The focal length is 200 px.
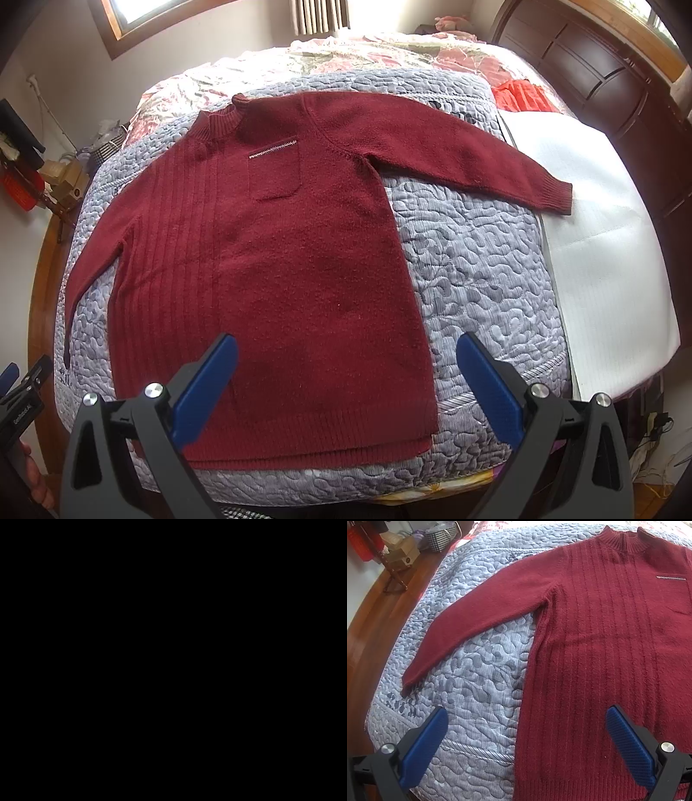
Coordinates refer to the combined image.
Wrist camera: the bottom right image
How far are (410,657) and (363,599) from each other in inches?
72.01

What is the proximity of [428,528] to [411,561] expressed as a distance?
430 millimetres

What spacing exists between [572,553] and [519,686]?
335 millimetres

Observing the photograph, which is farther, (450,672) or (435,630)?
(435,630)

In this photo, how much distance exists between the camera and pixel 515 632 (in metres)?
0.35

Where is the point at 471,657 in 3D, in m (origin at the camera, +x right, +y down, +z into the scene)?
(-0.085, -0.006, 0.336)

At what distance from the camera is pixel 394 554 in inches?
63.90

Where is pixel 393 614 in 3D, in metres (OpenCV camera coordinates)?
(-1.198, -0.416, 1.542)

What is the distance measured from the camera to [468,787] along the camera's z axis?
0.28 metres

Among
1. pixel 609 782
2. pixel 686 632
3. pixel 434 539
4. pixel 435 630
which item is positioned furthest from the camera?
pixel 434 539

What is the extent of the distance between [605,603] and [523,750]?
0.31 meters

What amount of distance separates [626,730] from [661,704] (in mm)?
242

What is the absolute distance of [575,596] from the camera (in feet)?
1.21

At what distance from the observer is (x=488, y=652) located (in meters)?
0.34

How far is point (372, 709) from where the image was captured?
1.535 ft

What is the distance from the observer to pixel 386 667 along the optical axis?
52.5cm

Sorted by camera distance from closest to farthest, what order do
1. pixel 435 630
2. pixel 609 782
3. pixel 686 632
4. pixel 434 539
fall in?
1. pixel 609 782
2. pixel 686 632
3. pixel 435 630
4. pixel 434 539

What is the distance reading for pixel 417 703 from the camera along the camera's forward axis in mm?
373

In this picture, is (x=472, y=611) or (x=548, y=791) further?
(x=472, y=611)

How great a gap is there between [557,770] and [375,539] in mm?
2116

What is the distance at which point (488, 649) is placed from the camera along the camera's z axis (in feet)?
1.11

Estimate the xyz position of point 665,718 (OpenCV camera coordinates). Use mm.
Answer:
(230, 96, 240)

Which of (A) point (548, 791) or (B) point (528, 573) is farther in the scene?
(B) point (528, 573)
